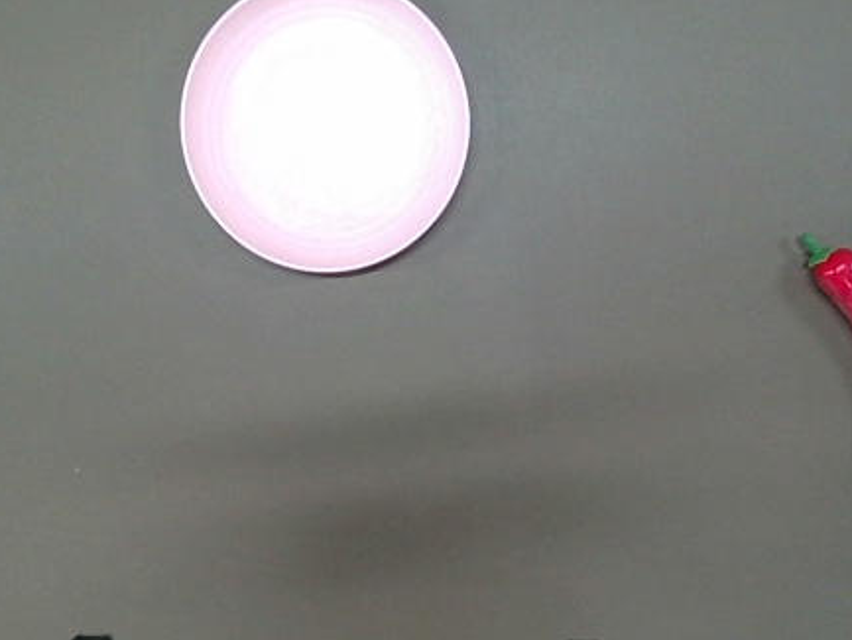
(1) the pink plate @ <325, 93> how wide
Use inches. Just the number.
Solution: 7.7
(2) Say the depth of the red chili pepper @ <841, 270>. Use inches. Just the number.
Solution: 20.7
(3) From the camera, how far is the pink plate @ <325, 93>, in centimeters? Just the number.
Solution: 52.7
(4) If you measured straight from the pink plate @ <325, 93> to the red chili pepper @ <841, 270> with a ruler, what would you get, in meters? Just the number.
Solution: 0.378
